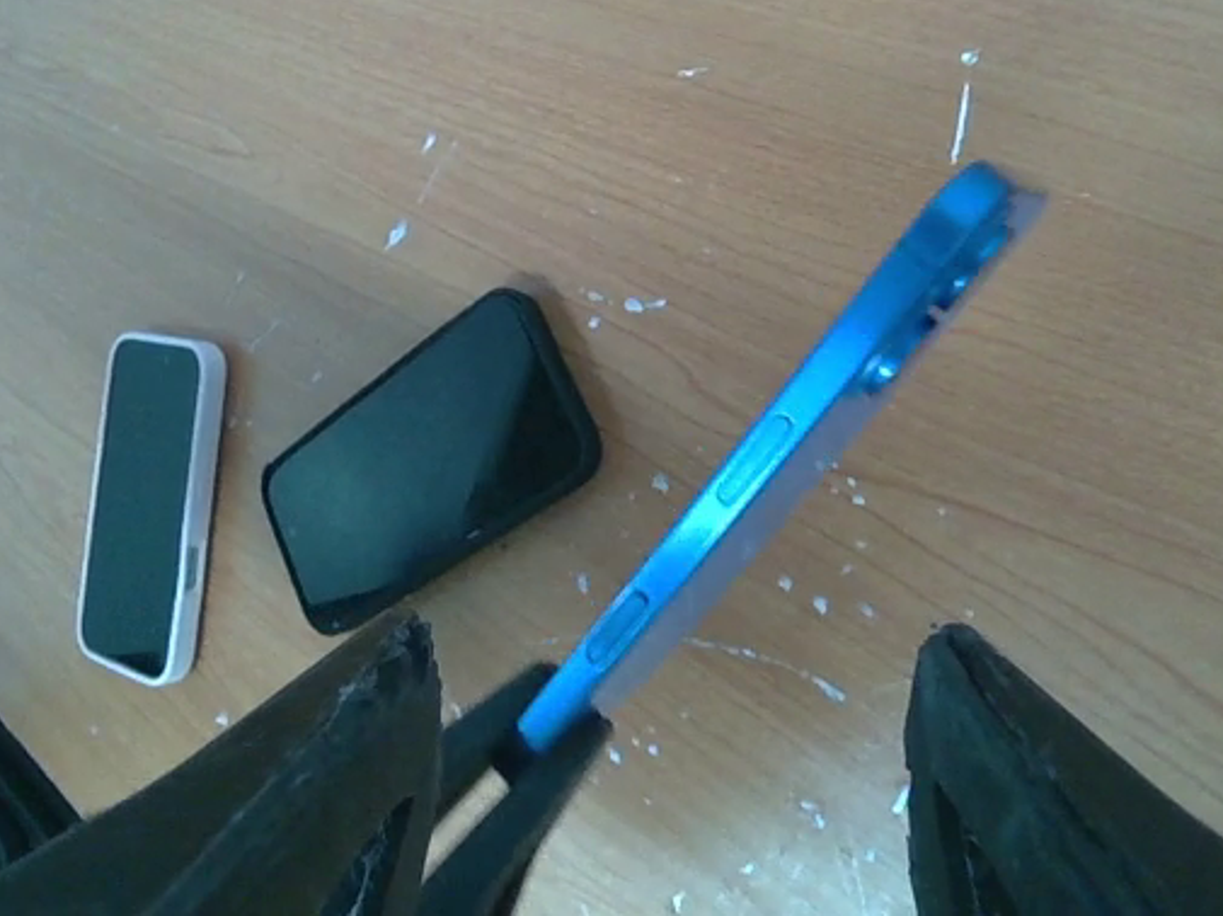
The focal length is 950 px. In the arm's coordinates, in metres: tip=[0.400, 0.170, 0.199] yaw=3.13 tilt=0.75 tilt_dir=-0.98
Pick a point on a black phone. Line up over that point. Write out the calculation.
Black phone: pixel (432, 456)
Going straight down, the gripper lands at: (1005, 513)
Offset right in the image: about -0.196 m
Offset up in the image: about 0.015 m
Image right, in the arm's axes = (cos(yaw), sin(yaw)) = (cos(3.13), sin(3.13)) = (-1.000, 0.012)
Image up, in the arm's axes = (-sin(yaw), cos(yaw)) = (-0.012, -1.000)
Move = offset right * image right + offset up * image up = -0.196 * (-1.000, 0.012) + 0.015 * (-0.012, -1.000) = (0.196, -0.017) m
Goal = tip + move = (0.400, 0.170) + (0.196, -0.017) = (0.596, 0.153) m
Distance to move = sqrt(0.196^2 + (-0.017)^2) = 0.197 m
Lined up already (within 0.02 m)? 0.197 >= 0.02, so no
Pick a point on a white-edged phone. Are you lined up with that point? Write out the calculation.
White-edged phone: pixel (148, 507)
Going straight down, the gripper lands at: (1005, 513)
Offset right in the image: about -0.361 m
Offset up in the image: about -0.009 m
Image right, in the arm's axes = (cos(yaw), sin(yaw)) = (cos(3.13), sin(3.13)) = (-1.000, 0.012)
Image up, in the arm's axes = (-sin(yaw), cos(yaw)) = (-0.012, -1.000)
Move = offset right * image right + offset up * image up = -0.361 * (-1.000, 0.012) + (-0.009) * (-0.012, -1.000) = (0.361, 0.005) m
Goal = tip + move = (0.400, 0.170) + (0.361, 0.005) = (0.761, 0.175) m
Distance to move = sqrt(0.361^2 + 0.005^2) = 0.361 m
Lined up (within 0.02 m)? 0.361 >= 0.02, so no
